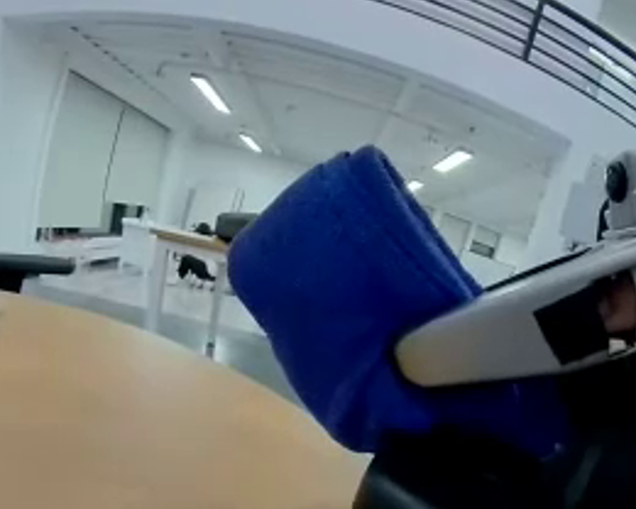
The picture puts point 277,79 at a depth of 4.25 m.
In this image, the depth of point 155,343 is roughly 0.39 m.
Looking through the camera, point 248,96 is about 4.96 m away.
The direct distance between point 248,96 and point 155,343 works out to 5.10 m.
